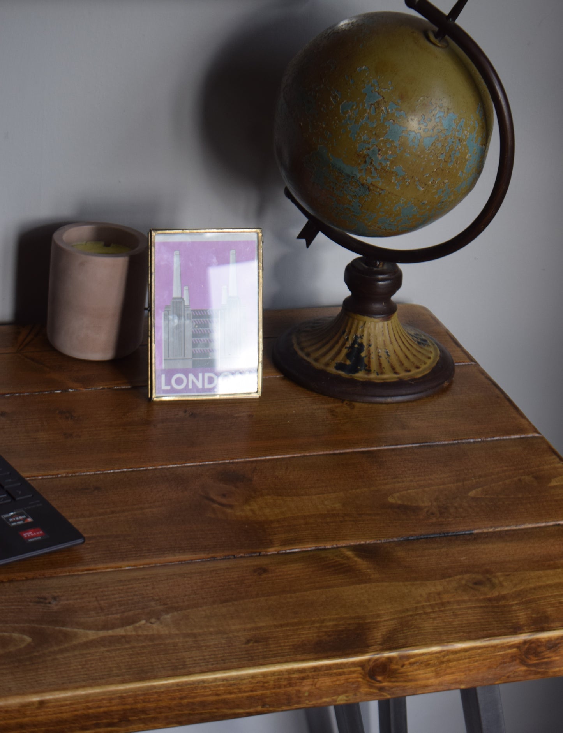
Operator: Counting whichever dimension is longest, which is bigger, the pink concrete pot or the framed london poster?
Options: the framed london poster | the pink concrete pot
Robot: the framed london poster
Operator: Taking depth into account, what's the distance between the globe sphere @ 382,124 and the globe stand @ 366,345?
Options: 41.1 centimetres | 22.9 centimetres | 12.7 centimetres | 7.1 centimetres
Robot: 22.9 centimetres
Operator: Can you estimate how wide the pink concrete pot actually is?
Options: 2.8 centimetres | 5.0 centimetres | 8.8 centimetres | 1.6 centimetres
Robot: 8.8 centimetres
